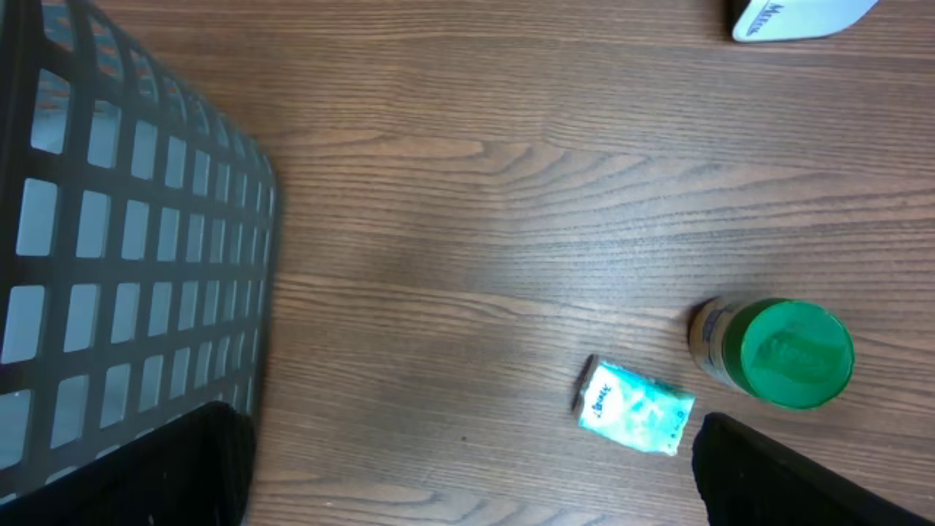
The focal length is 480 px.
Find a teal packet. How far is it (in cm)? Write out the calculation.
Pixel: (631, 409)
Edge pixels: (581, 388), (683, 430)
Size in pixels = sqrt((683 - 581)**2 + (430 - 388)**2) = 110 px
True size ~ 7.7 cm
Distance from the camera = focal length * true size / size in pixels = 480 * 7.7 / 110 = 33.6 cm
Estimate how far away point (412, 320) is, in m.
0.39
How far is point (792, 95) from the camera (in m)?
0.37
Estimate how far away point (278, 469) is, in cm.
39.2
